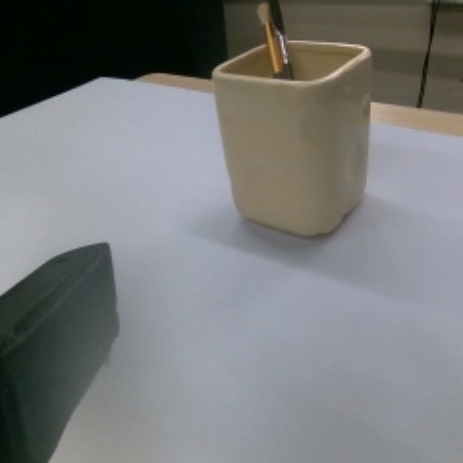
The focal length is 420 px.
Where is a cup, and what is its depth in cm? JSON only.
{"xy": [296, 122], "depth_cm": 23.5}
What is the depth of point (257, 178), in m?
0.275
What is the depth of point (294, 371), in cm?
21.0
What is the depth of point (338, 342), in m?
0.222
